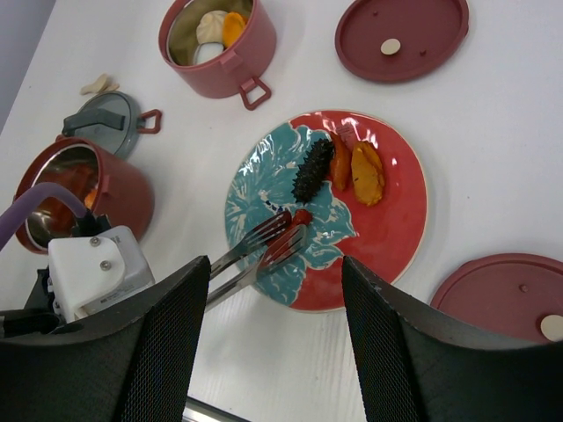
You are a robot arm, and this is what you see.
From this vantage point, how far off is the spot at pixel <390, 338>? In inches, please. ~3.3 in.
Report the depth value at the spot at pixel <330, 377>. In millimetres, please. ~326 mm.
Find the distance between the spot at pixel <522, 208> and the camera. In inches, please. ~12.0 in.
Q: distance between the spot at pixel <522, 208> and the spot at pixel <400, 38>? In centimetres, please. ~22.9 cm.
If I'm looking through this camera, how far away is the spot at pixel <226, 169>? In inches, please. ~17.2 in.
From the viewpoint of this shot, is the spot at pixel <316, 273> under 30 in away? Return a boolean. True
